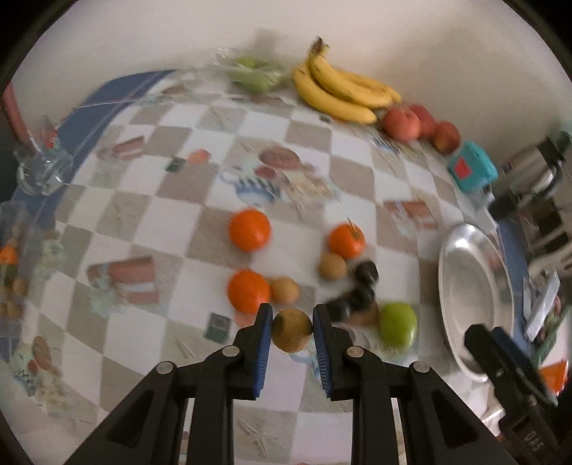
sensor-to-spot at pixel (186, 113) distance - 0.265 metres.
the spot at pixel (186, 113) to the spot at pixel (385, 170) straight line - 0.318 metres.
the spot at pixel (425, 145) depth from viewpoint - 0.365 metres.
